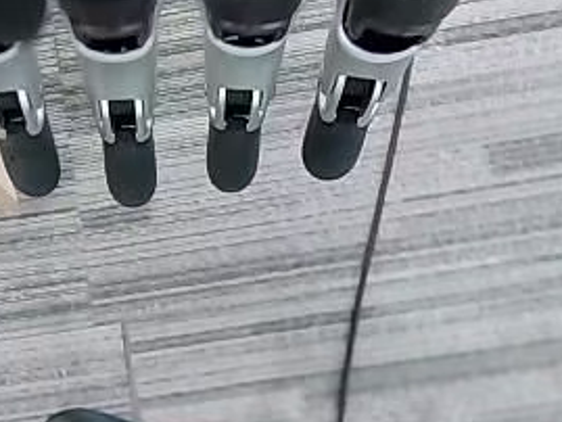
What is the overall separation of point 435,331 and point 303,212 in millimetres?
158

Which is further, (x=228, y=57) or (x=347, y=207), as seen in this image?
(x=347, y=207)

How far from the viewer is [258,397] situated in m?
0.60

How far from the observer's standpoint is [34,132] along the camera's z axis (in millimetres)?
161

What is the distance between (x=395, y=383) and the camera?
2.036ft

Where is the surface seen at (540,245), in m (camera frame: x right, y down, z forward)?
(0.221, 0.036, 0.672)

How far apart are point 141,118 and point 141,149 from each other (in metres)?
0.01

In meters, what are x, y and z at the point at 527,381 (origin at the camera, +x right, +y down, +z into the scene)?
(0.210, 0.153, 0.639)

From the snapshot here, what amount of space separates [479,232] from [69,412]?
405 millimetres

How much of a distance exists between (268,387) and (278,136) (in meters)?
0.24

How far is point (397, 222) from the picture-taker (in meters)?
0.66

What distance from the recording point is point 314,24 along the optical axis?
2.305 ft

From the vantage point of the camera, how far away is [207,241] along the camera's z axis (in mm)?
631

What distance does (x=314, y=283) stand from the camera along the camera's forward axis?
0.63 m

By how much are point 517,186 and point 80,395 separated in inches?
17.26

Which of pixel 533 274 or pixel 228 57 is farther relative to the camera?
pixel 533 274

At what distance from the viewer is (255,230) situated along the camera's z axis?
64.0 cm

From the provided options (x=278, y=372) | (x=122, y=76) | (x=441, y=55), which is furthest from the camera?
(x=441, y=55)

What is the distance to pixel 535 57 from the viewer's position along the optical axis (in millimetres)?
719

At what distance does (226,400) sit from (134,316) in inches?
4.55

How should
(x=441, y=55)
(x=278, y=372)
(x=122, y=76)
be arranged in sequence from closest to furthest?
(x=122, y=76)
(x=278, y=372)
(x=441, y=55)

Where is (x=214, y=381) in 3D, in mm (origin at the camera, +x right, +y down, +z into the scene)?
(-57, 154, 597)
